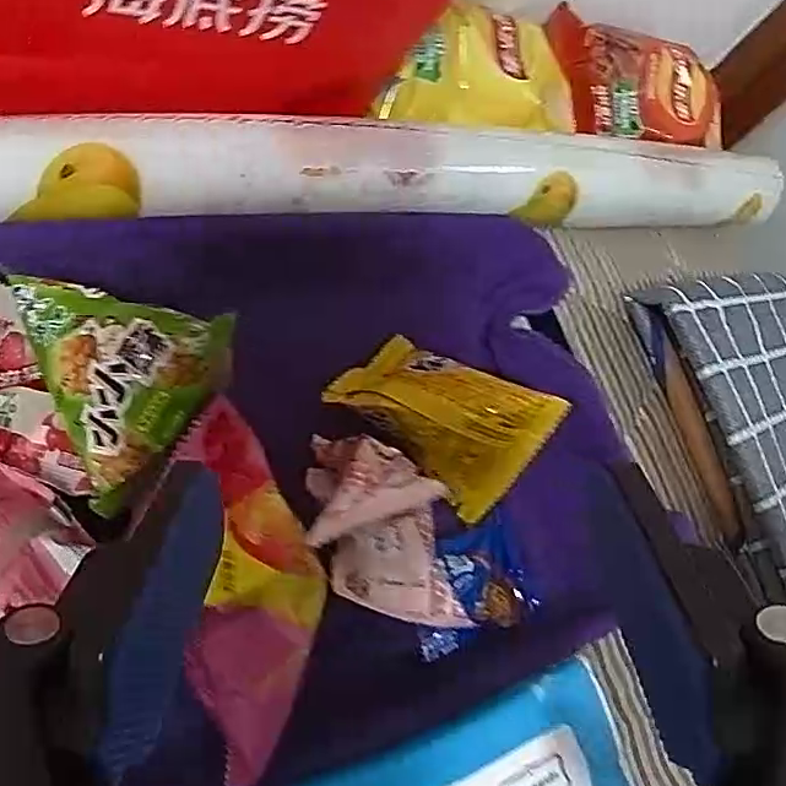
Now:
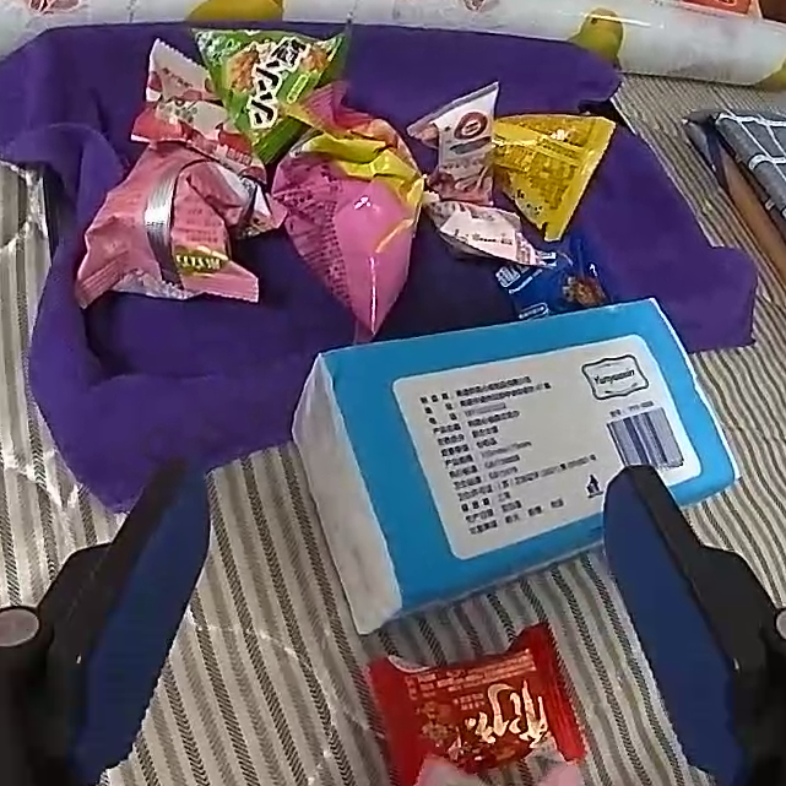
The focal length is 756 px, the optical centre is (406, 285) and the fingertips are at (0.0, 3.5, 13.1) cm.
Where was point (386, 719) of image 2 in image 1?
out of view
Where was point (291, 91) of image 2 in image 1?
[143, 415]
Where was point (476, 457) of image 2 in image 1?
out of view
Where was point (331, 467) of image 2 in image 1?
out of view
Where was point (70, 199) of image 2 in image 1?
out of view
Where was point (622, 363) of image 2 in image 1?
[544, 767]
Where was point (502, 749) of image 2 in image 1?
out of view
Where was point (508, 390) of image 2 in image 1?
out of view
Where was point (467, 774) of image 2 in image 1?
out of view
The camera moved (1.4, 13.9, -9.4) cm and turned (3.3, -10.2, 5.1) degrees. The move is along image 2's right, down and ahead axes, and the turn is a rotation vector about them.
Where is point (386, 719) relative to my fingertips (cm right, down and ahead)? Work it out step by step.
Same point in image 1: out of view, so can't triangulate
Depth ≈ 22.5 cm
Right of the camera ≈ -0.6 cm
Down from the camera ≈ 14.6 cm
Offset = (right, down, depth) - fingertips = (-0.6, 14.6, 22.5) - (0.0, 3.5, 13.1) = (-0.6, 11.1, 9.4) cm
Between the fingers? no
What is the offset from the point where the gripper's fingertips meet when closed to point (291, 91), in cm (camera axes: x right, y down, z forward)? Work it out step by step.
Same point in image 1: (143, 415)
Lens distortion: small
With the camera's turn undone = (143, 415) rotated by (-3.3, 10.2, -5.1) degrees = (298, 470)
Parallax in y = 470 - 91 = 379 px
Pixels from centre = 470 - 285 = 185 px
Depth = (focal length · move down - pixels from centre · move ahead) / parallax = (756 · 13.9 - 185 · (-9.4)) / 379 = (10508.4 - (-1739)) / 379 = 12247.4 / 379 = 32.3 cm
Right of the camera ≈ -5.1 cm
Down from the camera ≈ -8.5 cm
Offset = (right, down, depth) - fingertips = (-5.1, -8.5, 32.3) - (0.0, 3.5, 13.1) = (-5.1, -12.0, 19.2) cm
Between the fingers? no
